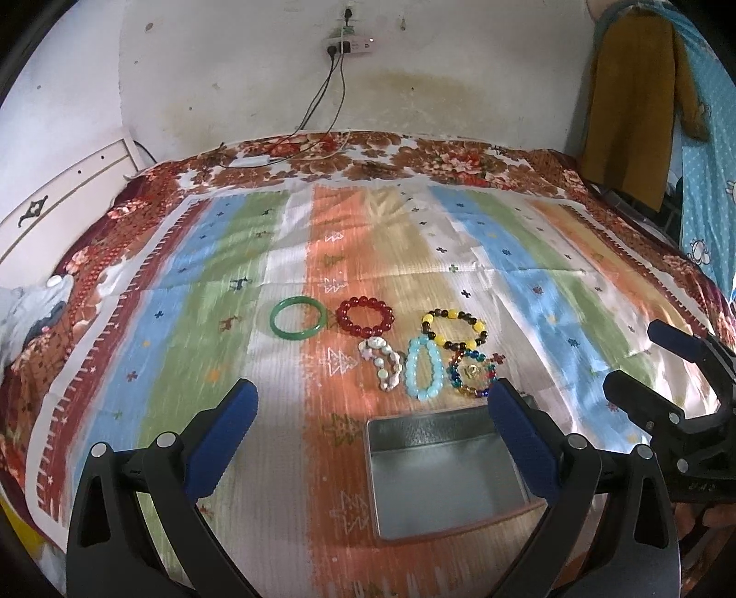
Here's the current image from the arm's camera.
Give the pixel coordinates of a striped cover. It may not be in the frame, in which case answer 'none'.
(230, 331)

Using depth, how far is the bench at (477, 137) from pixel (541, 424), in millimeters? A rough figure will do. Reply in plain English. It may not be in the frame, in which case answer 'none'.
none

